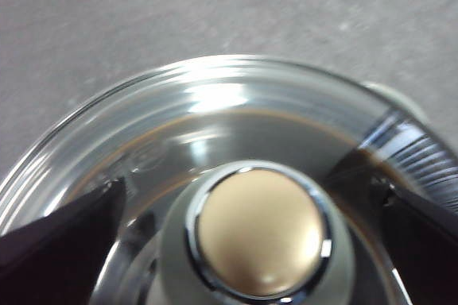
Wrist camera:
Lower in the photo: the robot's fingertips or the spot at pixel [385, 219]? the spot at pixel [385, 219]
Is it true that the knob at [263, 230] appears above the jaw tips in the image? no
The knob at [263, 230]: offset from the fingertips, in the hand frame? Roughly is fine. 0in right; 0in down; 1in back
